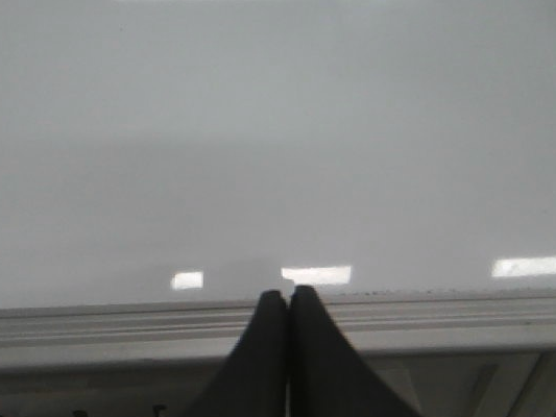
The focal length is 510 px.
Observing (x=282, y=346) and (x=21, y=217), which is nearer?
(x=282, y=346)

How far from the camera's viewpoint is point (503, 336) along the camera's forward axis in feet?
0.57

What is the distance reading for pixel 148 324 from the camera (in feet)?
0.55

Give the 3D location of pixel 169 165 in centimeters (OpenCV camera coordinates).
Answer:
(-3.8, -1.5, 18.0)

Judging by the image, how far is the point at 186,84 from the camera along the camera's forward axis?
18.1cm

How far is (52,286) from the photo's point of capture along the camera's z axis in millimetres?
171

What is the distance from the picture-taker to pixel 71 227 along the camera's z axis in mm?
176

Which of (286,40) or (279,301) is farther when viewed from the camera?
(286,40)

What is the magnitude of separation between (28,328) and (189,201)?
0.06m

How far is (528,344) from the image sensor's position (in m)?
0.17

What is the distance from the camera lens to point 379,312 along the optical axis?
0.17 m

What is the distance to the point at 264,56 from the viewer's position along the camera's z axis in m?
0.18

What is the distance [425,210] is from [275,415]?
0.13 metres

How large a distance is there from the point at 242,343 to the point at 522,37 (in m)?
0.17

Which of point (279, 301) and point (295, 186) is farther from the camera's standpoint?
point (295, 186)

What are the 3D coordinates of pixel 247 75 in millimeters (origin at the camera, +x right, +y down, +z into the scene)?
(-11, -48, 184)

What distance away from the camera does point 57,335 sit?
16.4cm

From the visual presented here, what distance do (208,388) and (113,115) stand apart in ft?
0.41

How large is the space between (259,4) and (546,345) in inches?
6.14

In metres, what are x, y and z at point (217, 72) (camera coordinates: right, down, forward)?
(-0.022, -0.049, 0.183)
